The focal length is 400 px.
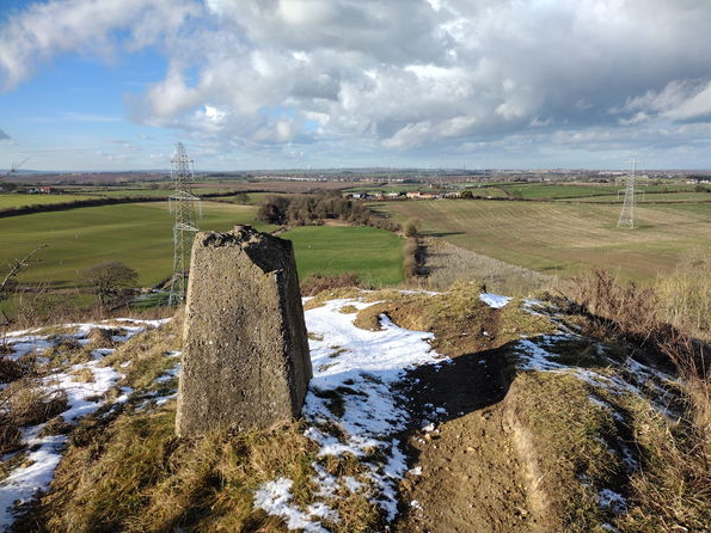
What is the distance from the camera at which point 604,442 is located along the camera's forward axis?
4964 mm

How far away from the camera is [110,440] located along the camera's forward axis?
5.38 m

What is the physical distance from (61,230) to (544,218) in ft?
266

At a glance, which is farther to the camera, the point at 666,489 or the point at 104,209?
the point at 104,209

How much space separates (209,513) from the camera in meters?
4.17

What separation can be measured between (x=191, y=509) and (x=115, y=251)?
179ft

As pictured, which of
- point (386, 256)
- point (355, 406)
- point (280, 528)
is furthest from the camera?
point (386, 256)

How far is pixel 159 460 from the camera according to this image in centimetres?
482

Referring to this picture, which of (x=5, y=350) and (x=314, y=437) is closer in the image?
(x=314, y=437)

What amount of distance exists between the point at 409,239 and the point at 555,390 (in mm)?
52883

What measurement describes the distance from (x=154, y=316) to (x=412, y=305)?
17132mm

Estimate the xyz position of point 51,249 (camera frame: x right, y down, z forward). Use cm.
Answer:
(-3717, -212, 4878)

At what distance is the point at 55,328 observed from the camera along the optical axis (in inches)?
504

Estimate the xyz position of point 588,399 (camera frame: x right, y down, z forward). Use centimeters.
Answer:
(337, 193, 574)

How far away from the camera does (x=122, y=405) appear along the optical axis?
637 cm

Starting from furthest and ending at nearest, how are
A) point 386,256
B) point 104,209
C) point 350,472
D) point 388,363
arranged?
1. point 104,209
2. point 386,256
3. point 388,363
4. point 350,472

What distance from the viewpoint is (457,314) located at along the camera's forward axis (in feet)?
32.2

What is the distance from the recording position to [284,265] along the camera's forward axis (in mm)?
5357

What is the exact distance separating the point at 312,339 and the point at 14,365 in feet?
21.0

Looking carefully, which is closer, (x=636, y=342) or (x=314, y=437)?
(x=314, y=437)

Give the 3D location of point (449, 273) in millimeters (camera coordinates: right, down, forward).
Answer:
(9939, 693, 41827)

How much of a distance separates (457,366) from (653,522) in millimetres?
3780

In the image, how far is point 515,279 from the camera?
38599 millimetres
